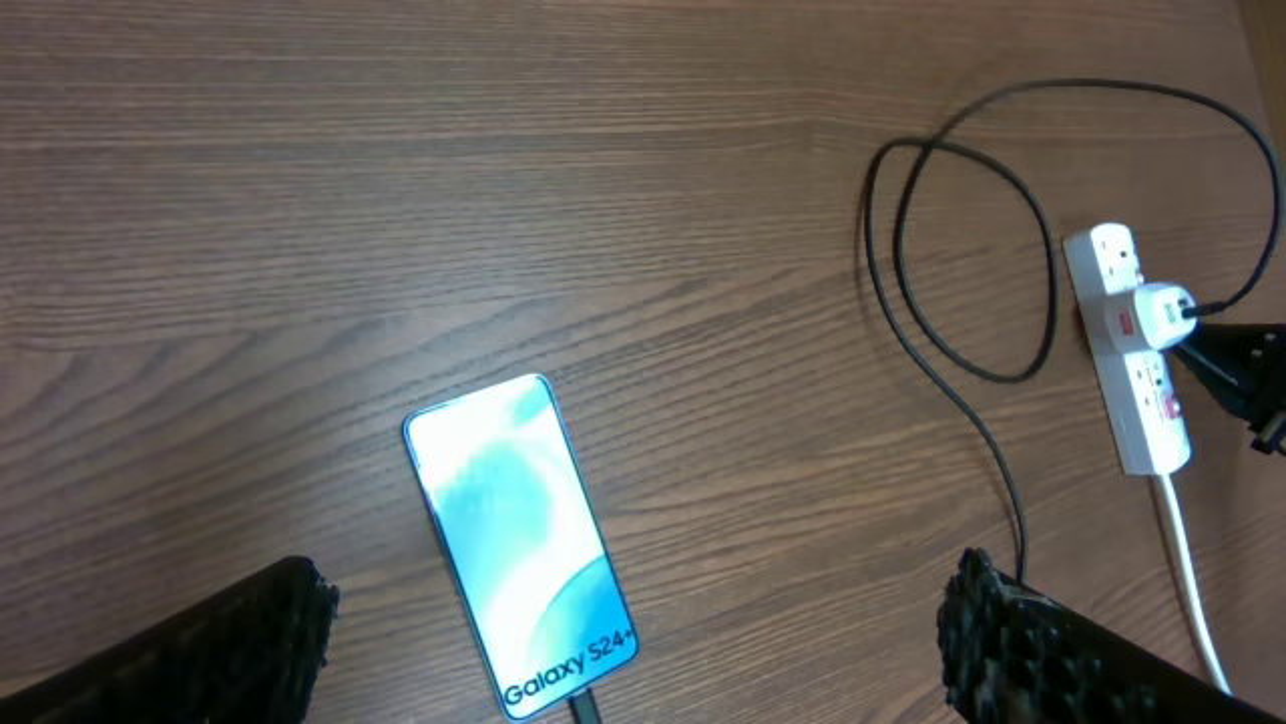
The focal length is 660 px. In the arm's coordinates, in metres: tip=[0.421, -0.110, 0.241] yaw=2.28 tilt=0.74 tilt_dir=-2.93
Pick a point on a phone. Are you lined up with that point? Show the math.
Phone: at (493, 459)
Going straight down, the gripper lands at: (437, 514)
Gap right in the image ≈ 0.025 m
Gap up in the image ≈ 0.026 m
Image right, in the arm's axes = (cos(yaw), sin(yaw)) = (cos(2.28), sin(2.28)) = (-0.651, 0.759)
Image up, in the arm's axes = (-sin(yaw), cos(yaw)) = (-0.759, -0.651)
Move = gap right * image right + gap up * image up = 0.025 * (-0.651, 0.759) + 0.026 * (-0.759, -0.651) = (-0.036, 0.002) m
Target = tip + move = (0.421, -0.110) + (-0.036, 0.002) = (0.385, -0.108) m
Length of the move = sqrt((-0.036)^2 + 0.002^2) = 0.036 m
Lined up (within 0.02 m)? 0.036 >= 0.02, so no
